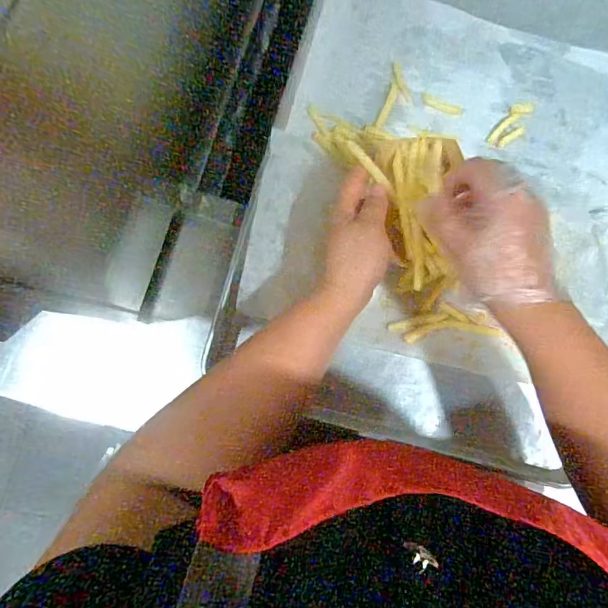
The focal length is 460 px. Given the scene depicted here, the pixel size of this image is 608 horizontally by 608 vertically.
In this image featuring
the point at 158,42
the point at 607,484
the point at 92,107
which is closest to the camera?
the point at 607,484

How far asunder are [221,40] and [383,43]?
0.162 metres

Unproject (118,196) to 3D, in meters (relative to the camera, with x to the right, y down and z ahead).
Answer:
(-0.146, -0.088, 0.420)

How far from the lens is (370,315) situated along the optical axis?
45.8 centimetres

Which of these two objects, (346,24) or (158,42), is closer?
(158,42)

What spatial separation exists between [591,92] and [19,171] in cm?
52.6

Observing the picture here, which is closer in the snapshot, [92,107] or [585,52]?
[92,107]

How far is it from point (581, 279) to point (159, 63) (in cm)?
44.4

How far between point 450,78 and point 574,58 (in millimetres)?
139

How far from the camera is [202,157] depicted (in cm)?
49.2

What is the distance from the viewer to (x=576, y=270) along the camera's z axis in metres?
0.445

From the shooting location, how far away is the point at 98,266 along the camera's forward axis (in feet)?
1.360

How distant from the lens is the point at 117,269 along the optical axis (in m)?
0.434

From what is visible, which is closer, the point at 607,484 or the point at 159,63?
the point at 607,484

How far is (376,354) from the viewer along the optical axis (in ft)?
1.495

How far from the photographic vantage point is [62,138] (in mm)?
360

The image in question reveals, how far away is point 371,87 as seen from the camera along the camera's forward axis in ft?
1.594

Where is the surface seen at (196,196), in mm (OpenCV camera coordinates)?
(-102, -107, 498)

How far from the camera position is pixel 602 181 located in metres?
0.454

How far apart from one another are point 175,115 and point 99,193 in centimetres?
11.1

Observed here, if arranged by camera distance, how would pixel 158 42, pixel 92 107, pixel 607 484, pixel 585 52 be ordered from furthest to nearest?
pixel 585 52, pixel 158 42, pixel 92 107, pixel 607 484

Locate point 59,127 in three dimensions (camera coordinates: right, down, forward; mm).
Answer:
(-161, -119, 357)

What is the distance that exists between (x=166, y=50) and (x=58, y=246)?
19.5cm
